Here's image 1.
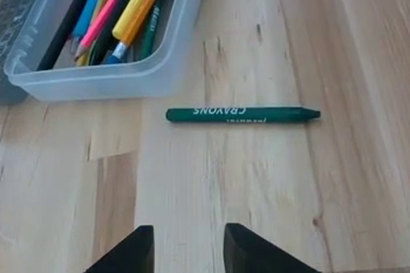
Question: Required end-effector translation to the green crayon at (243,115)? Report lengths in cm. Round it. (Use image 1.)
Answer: 4 centimeters to the right; 2 centimeters up; 12 centimeters forward.

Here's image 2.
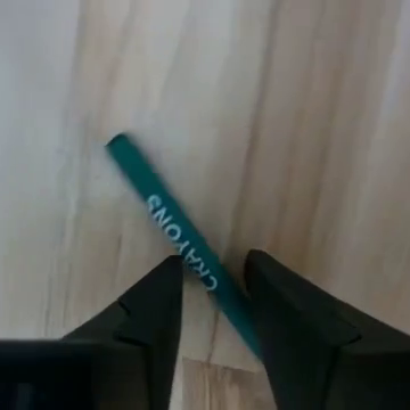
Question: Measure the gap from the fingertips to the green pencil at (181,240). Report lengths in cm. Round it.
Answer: 2 centimeters.

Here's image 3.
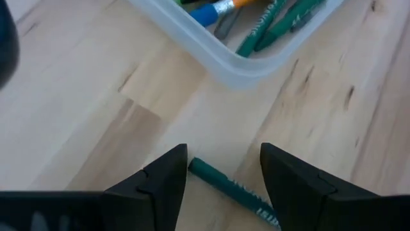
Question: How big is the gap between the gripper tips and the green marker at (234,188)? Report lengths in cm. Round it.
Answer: 2 centimeters.

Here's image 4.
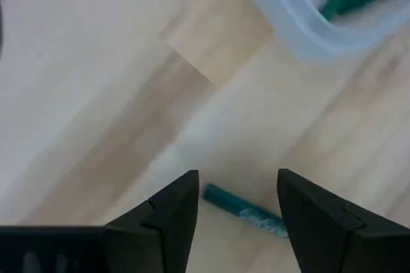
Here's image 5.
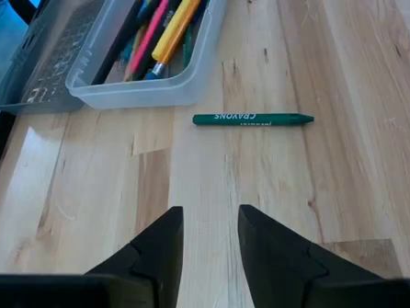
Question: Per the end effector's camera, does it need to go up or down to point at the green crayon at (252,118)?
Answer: Up.

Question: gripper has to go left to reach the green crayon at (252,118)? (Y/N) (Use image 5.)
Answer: N.

